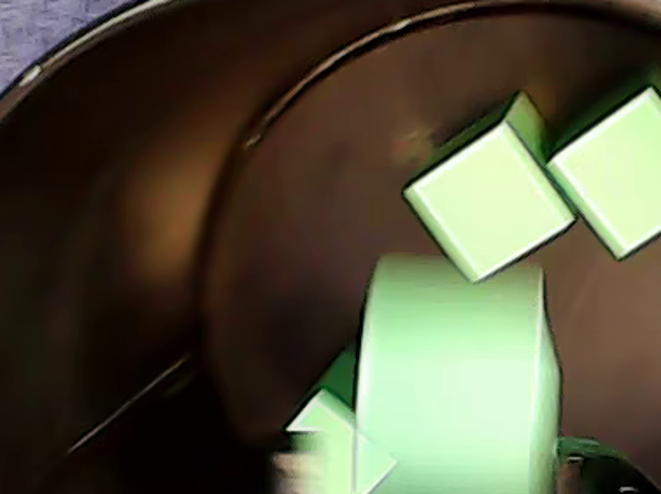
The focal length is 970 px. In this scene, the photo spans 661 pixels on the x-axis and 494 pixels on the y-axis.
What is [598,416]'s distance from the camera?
202mm

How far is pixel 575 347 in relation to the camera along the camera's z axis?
19.8 cm

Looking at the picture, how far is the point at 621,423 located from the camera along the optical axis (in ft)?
0.657

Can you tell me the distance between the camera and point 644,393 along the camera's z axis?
0.644 feet

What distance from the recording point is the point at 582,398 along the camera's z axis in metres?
0.201

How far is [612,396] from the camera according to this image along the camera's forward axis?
199mm

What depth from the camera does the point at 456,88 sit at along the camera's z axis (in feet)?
0.607
